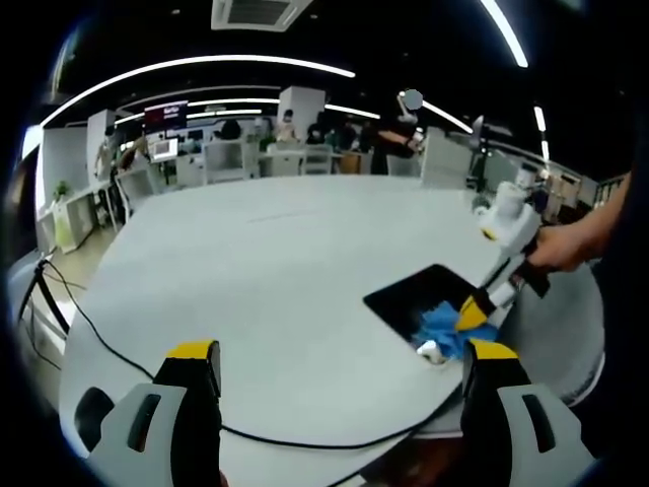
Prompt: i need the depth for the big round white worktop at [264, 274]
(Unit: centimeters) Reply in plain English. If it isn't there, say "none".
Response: From where the picture was taken, the big round white worktop at [264, 274] is about 36.6 centimeters away.

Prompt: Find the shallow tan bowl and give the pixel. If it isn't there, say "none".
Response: none

